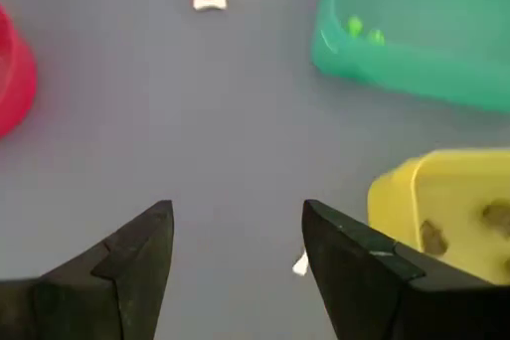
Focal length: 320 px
side shift to align with the yellow-green bin at (451, 211) (inches): right by 6.4
the white trinket at (299, 265) left-right offset from the fingertips (inches): right by 2.0
tool tip to the yellow-green bin at (451, 211) along axis (inches): 4.3
forward reach from the gripper tips to the white trinket at (299, 265) (inches): 3.6
Wrist camera up/down from the tool axis toward the white trinket at (299, 265): down
